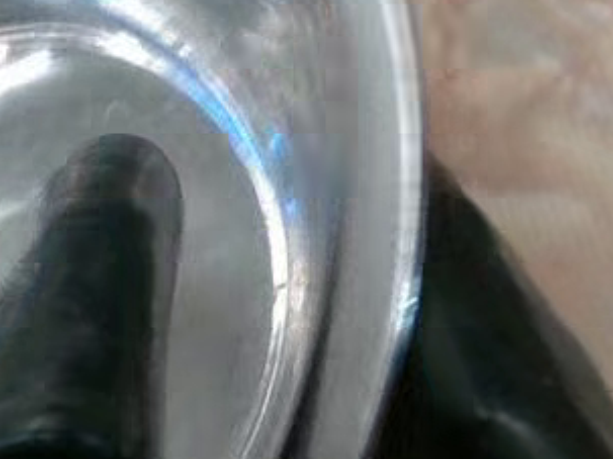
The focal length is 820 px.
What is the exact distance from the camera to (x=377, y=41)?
86 millimetres

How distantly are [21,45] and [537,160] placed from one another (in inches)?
3.72

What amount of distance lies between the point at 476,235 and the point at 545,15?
52 millimetres

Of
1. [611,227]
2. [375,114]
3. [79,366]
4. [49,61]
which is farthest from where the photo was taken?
[49,61]

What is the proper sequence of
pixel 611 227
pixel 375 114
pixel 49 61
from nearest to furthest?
pixel 375 114 → pixel 611 227 → pixel 49 61

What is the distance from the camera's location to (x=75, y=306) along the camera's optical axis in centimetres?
6.1

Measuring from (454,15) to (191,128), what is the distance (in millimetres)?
45

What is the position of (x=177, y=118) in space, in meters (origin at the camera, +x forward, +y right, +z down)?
(0.133, -0.021, -0.018)

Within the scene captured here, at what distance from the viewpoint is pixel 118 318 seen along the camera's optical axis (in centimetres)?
6.2

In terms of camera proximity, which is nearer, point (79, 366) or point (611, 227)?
point (79, 366)

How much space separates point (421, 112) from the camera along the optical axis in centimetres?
8.5

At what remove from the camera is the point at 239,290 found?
0.120 m

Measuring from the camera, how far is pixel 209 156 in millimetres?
129

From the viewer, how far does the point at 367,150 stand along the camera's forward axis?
0.260 feet

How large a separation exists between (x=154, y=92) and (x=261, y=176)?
0.027 metres

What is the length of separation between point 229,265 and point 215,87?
0.029 metres

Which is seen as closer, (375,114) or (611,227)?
(375,114)

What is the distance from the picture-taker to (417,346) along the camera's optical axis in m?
0.068

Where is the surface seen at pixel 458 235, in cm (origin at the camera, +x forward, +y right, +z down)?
(8.3, 1.5, 0.1)

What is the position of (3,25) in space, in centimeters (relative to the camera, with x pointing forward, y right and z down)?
(14.9, -5.7, -3.8)

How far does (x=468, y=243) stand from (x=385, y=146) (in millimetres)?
13

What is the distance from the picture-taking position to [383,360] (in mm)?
67
